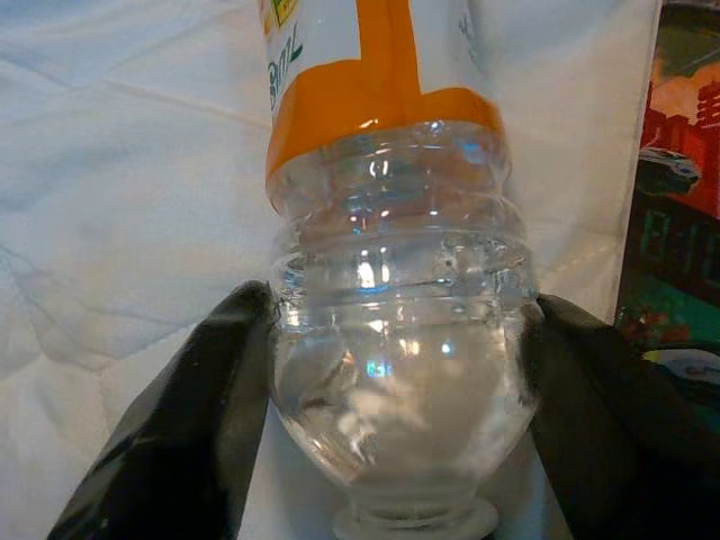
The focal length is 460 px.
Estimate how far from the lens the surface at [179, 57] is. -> 14.5 centimeters
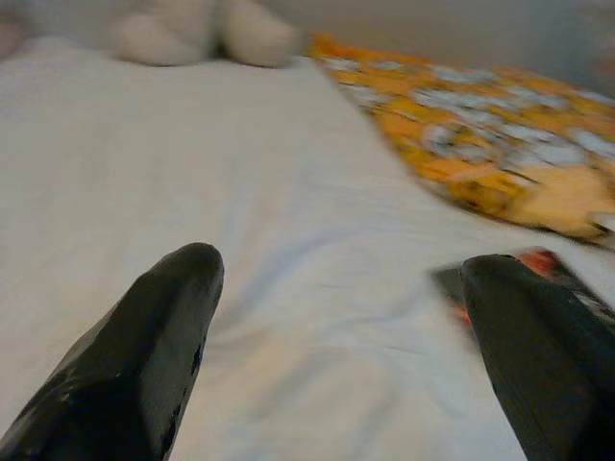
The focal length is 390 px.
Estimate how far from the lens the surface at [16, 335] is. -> 28.5 centimeters
